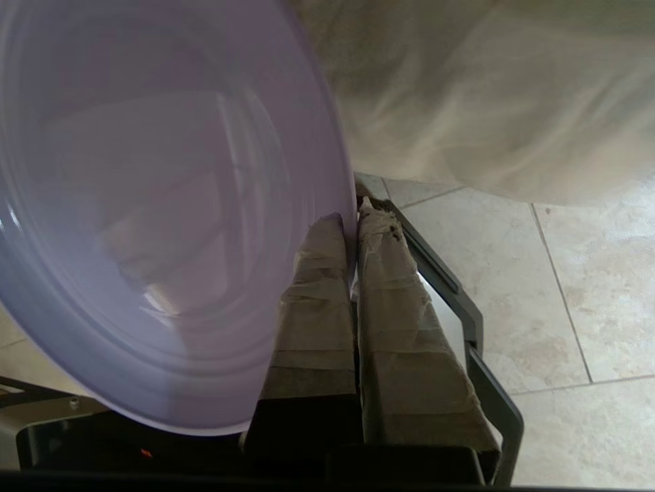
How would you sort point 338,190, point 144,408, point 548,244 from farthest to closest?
point 548,244
point 144,408
point 338,190

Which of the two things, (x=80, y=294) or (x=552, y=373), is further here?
(x=552, y=373)

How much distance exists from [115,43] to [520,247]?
0.579 metres

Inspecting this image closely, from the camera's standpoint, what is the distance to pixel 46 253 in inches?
8.18

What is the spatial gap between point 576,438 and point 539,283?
0.826ft

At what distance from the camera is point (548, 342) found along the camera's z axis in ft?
2.105

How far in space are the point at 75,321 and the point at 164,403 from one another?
0.203 ft

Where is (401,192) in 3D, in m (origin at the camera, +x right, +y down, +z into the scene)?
(0.112, -0.081, 0.667)

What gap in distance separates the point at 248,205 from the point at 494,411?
0.407 m

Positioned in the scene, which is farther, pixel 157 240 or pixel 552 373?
pixel 552 373

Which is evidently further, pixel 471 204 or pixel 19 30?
pixel 471 204

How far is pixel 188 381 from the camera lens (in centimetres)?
20.1

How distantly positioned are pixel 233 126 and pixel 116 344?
12.2cm

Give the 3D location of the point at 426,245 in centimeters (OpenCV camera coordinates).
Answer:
(10.6, 0.0, 47.2)

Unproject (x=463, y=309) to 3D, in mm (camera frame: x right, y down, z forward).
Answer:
(141, 65, 457)

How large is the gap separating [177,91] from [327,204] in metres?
0.080

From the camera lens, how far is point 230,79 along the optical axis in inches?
6.33

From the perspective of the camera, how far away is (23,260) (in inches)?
8.00

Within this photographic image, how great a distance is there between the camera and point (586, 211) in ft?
1.899

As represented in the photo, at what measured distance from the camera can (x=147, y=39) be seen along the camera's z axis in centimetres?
16.8

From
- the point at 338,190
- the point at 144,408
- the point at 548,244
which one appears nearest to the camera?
the point at 338,190

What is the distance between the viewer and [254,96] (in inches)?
6.24

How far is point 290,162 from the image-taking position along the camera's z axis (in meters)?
0.160
